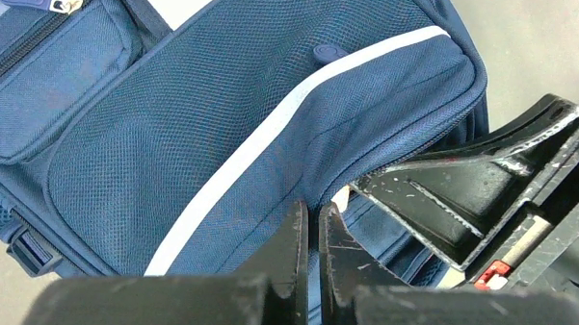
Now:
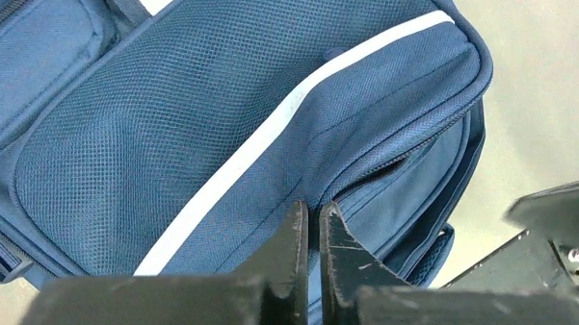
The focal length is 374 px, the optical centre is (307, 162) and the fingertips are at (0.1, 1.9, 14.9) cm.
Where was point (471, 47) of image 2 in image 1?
[466, 59]
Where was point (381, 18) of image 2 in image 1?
[380, 29]
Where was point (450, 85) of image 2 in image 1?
[447, 90]
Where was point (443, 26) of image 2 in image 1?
[439, 39]
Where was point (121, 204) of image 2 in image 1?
[137, 201]
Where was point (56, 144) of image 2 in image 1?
[83, 146]
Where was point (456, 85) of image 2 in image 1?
[453, 91]
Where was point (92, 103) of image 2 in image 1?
[118, 109]
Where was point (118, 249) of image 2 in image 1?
[135, 244]
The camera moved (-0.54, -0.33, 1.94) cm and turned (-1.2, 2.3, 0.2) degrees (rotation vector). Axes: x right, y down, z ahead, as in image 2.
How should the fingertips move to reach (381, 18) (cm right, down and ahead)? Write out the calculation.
Same point in image 1: (380, 29)
Lens distortion: small, but the shift is too small to rely on once the turn is undone
Depth by eye ≈ 18.2 cm
Right of the camera = (x − centre x) × depth ÷ focal length = (381 − 307) × 18.2 ÷ 374 = 3.6 cm
Down from the camera = (y − centre y) × depth ÷ focal length = (18 − 162) × 18.2 ÷ 374 = -7.0 cm
Offset = (right, down, depth) − fingertips = (3.6, -7.0, 18.2) − (0.1, 1.9, 14.9) = (3.5, -8.9, 3.3) cm
If I closed now, would that point be between the fingertips? no
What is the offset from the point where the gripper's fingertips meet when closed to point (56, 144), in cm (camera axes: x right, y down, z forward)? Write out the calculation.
Same point in image 1: (83, 146)
Lens distortion: small
With the camera's turn undone = (83, 146) rotated by (1.2, -2.3, -0.2) degrees = (62, 138)
Parallax in x = 62 − 56 = 6 px, too small to triangulate
Depth by eye ≈ 19.8 cm
Right of the camera = (x − centre x) × depth ÷ focal length = (56 − 307) × 19.8 ÷ 374 = -13.3 cm
Down from the camera = (y − centre y) × depth ÷ focal length = (144 − 162) × 19.8 ÷ 374 = -1.0 cm
Offset = (right, down, depth) − fingertips = (-13.3, -1.0, 19.8) − (0.1, 1.9, 14.9) = (-13.4, -2.9, 4.9) cm
If I closed now, would that point be between the fingertips? no
